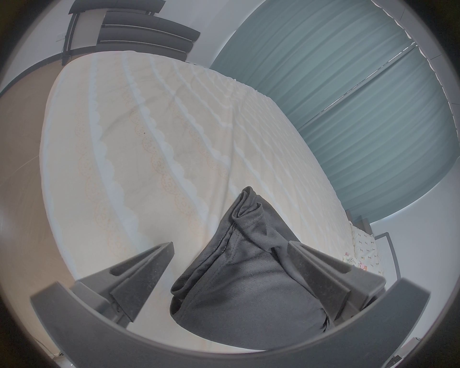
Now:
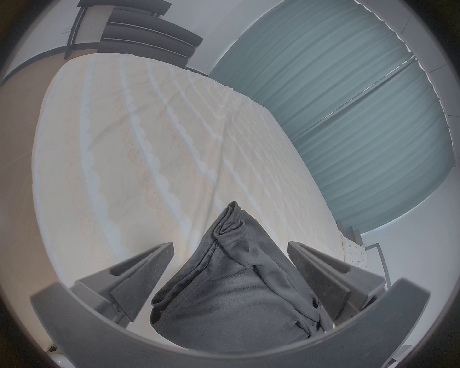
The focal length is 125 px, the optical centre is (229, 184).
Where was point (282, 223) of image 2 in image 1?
[294, 209]
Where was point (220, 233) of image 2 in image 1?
[238, 216]
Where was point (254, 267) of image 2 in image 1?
[272, 249]
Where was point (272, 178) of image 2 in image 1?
[281, 165]
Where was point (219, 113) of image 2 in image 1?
[226, 103]
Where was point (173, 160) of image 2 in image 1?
[186, 147]
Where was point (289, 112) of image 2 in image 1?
[294, 100]
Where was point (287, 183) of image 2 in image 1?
[296, 171]
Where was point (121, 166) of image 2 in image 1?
[135, 154]
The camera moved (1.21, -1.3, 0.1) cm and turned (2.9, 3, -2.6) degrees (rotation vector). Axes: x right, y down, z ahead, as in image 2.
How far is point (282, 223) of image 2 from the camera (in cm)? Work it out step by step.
In image 1: (294, 209)
Lens distortion: too large to triangulate
Estimated depth: about 29.9 cm
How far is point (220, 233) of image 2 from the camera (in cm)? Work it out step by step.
In image 1: (238, 216)
Lens distortion: small
With the camera's turn undone = (238, 216) rotated by (-2.9, -3, 2.6) degrees = (230, 223)
Parallax in x = 230 - 220 = 10 px
Pixels from centre = 230 - 229 = 1 px
Depth = (focal length * move right - pixels from centre * move ahead) / parallax = (125 * 1.21 - 1 * 0.1) / 10 = (151.25 - 0.1) / 10 = 151.15 / 10 = 15.1 cm
